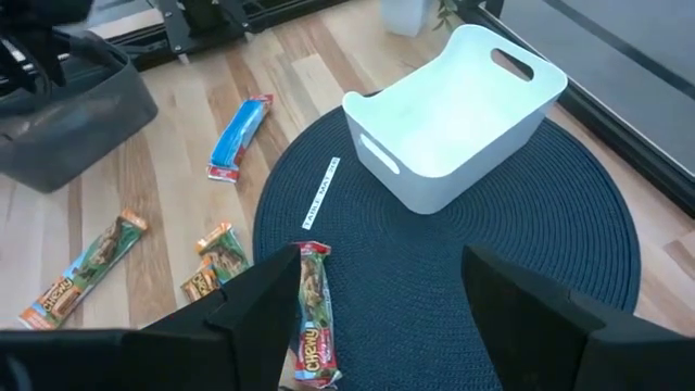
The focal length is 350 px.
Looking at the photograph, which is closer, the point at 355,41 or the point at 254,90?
the point at 254,90

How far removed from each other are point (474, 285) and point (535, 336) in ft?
0.088

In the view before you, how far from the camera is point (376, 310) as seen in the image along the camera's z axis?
324mm

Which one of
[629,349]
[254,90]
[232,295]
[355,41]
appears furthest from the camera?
[355,41]

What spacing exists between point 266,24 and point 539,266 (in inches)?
20.97

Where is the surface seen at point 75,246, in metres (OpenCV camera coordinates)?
(-0.305, 0.053, 0.391)

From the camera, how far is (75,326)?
1.124 feet

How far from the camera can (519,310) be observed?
7.5 centimetres

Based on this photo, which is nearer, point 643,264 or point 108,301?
point 643,264

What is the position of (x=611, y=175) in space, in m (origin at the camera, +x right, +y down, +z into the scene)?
(0.285, -0.025, 0.378)

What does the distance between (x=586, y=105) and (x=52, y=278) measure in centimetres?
63.0

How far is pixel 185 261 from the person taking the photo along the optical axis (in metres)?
0.369

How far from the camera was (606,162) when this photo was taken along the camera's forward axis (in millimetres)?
388

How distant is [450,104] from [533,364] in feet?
1.336

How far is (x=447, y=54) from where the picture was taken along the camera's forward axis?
1.357 feet

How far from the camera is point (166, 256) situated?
0.374 m

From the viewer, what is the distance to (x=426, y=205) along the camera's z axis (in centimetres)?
35.1

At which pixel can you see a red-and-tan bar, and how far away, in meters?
(312, 310), 0.307 meters
